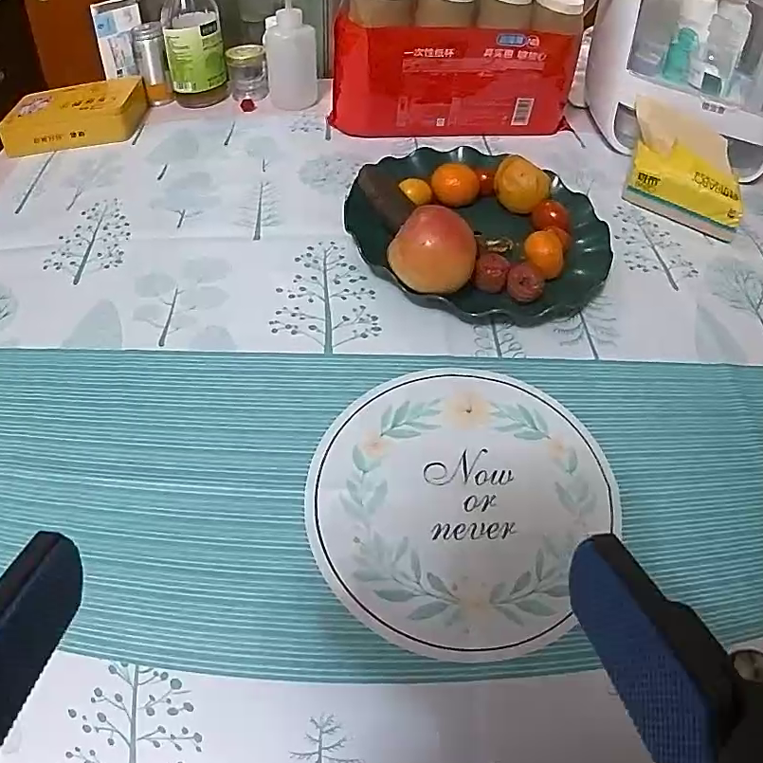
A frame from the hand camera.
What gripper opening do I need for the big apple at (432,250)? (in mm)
63 millimetres

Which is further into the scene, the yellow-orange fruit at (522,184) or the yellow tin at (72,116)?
The yellow tin

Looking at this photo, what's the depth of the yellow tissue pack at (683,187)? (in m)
0.502 metres

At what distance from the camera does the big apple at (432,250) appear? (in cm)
40.3 centimetres

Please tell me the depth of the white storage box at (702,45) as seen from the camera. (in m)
0.517 metres

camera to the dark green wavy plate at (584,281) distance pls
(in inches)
17.6 inches

